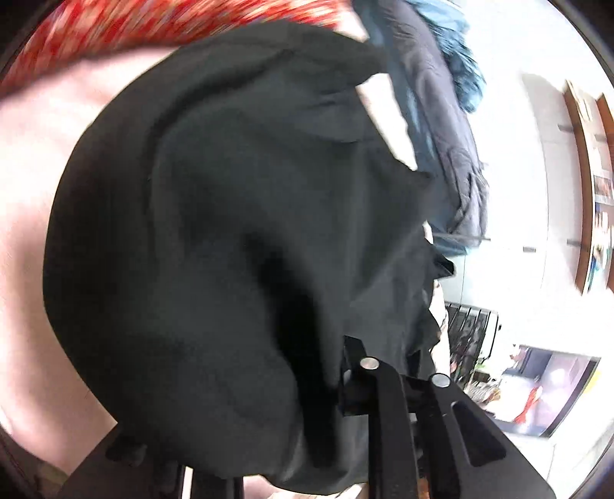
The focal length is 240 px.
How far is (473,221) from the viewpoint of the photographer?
722mm

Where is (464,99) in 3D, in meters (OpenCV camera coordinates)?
(0.833, -0.821, 0.811)

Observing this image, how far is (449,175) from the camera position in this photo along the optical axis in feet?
2.24

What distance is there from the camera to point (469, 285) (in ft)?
3.70

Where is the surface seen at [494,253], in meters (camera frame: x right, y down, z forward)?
(1.028, -0.014, 0.982)

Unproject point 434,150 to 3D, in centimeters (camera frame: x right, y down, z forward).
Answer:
(46.0, -37.7, 68.8)

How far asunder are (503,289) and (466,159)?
78.6 cm

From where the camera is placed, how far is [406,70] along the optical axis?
617 mm

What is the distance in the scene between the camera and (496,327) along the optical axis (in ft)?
3.22

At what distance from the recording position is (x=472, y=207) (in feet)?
2.34

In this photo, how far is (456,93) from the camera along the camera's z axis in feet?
2.67

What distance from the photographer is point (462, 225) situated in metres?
0.72

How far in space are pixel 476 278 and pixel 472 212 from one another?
23.24 inches

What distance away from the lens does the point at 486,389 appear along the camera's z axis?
78.8 cm
